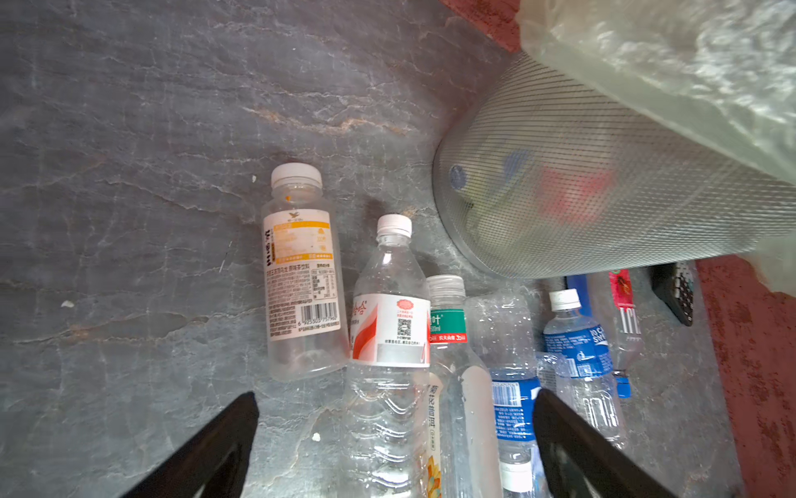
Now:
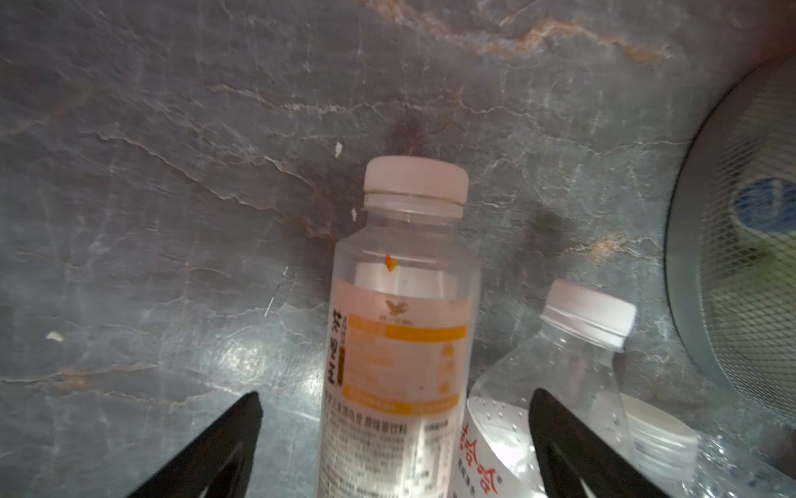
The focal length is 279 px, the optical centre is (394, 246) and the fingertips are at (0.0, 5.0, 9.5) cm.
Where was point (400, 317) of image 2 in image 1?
[296, 218]
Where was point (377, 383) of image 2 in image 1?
[291, 249]
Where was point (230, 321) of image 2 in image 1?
[197, 277]
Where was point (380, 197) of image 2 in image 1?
[279, 182]
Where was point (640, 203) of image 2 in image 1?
[418, 191]
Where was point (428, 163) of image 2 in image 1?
[300, 165]
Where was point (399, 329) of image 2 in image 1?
[297, 223]
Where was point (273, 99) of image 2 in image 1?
[214, 158]
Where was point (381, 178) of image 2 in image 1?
[278, 174]
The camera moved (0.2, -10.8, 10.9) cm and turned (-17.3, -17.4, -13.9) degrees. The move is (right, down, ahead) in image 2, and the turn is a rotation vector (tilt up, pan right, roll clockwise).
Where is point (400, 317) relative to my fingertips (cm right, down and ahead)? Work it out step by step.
Same point in image 1: (296, 218)
Lens distortion: small
Corrected for the turn = (296, 218) rotated by (17.3, 17.4, 13.9) degrees = (400, 118)
Disparity in y = 118 − 317 = -199 px
Pixels from centre = 118 − 246 = -128 px
Depth = (focal length × move down − pixels from centre × move ahead) ÷ disparity = (279 × (-10.8) − (-128) × 10.9) ÷ (-199) = (-3013.2 − (-1395.2)) ÷ (-199) = -1618 ÷ (-199) = 8.1 cm
Right of the camera ≈ 0.2 cm
Down from the camera ≈ 1.9 cm
From the fingertips = (right, down, depth) − fingertips = (0.2, 1.9, 8.1) − (0.0, 5.0, 9.5) = (0.2, -3.1, -1.4) cm
Between the fingers? no
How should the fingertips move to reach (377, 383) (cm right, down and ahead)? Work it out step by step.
Same point in image 1: (291, 249)
Lens distortion: small
Corrected for the turn = (291, 249) rotated by (17.3, 17.4, 13.9) degrees = (389, 150)
Disparity in y = 150 − 383 = -233 px
Pixels from centre = 150 − 246 = -96 px
Depth = (focal length × move down − pixels from centre × move ahead) ÷ disparity = (279 × (-10.8) − (-96) × 10.9) ÷ (-233) = (-3013.2 − (-1046.4)) ÷ (-233) = -1966.8 ÷ (-233) = 8.4 cm
Right of the camera ≈ -0.5 cm
Down from the camera ≈ 3.9 cm
From the fingertips = (right, down, depth) − fingertips = (-0.5, 3.9, 8.4) − (0.0, 5.0, 9.5) = (-0.5, -1.1, -1.1) cm
Between the fingers? maybe
